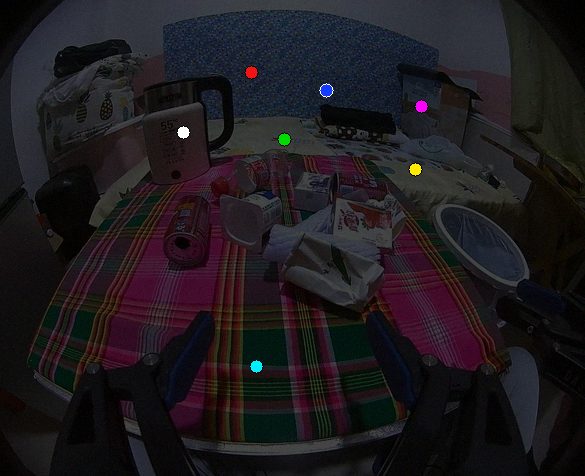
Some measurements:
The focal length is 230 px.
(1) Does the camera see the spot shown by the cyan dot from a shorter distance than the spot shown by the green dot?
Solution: yep
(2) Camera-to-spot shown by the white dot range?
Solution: 356 millimetres
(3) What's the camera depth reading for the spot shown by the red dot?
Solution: 1073 millimetres
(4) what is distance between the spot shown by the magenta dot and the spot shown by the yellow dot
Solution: 695 millimetres
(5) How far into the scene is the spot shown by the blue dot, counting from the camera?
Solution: 1192 millimetres
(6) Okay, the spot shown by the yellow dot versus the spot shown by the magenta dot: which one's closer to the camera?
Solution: the spot shown by the yellow dot
